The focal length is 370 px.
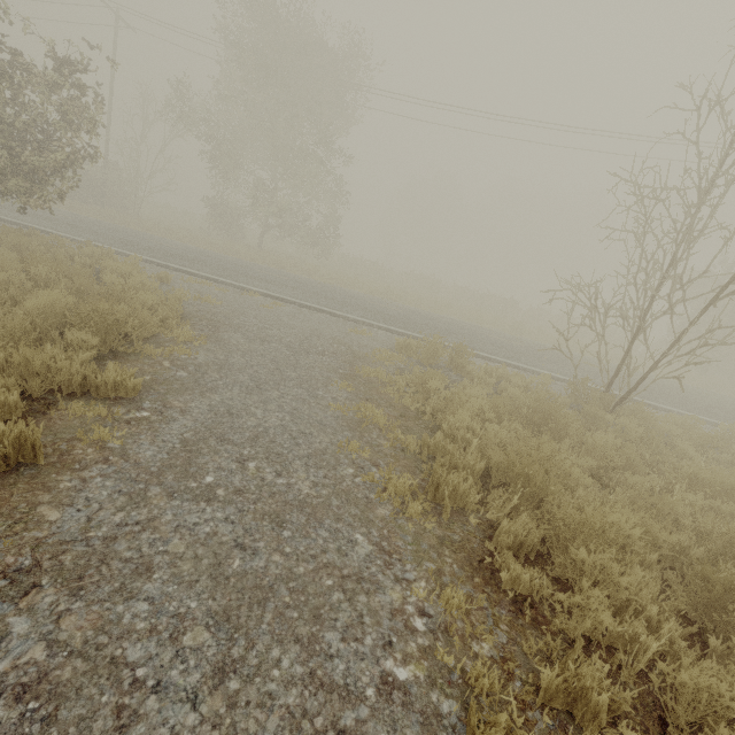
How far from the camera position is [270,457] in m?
4.13

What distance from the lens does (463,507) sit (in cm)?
418

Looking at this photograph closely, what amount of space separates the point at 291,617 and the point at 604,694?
196cm

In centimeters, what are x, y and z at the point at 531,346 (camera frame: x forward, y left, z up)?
(1491, -664, 86)

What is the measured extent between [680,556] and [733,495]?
6.66ft

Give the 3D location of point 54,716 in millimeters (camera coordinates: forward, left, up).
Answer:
(1755, 1494, -1664)

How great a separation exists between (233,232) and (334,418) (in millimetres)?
28194

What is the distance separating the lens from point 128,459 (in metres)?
3.52

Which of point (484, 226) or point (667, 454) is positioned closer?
point (667, 454)

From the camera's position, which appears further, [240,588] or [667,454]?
[667,454]

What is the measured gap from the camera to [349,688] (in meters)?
2.18

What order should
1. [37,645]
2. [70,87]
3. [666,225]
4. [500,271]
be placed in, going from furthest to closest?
1. [500,271]
2. [666,225]
3. [70,87]
4. [37,645]

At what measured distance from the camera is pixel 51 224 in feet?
44.2

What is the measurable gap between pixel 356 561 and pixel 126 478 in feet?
7.12

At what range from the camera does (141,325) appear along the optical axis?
630cm

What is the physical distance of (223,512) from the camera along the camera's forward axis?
3203mm

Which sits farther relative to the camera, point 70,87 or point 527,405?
point 70,87

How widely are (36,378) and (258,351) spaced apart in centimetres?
363

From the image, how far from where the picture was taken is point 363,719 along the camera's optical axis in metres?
2.05

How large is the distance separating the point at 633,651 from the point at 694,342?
25636 millimetres

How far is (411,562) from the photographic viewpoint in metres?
3.22

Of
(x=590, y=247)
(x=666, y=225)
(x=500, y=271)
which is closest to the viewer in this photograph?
(x=666, y=225)

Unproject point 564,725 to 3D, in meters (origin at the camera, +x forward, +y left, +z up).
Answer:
(2.29, -1.23, -2.23)
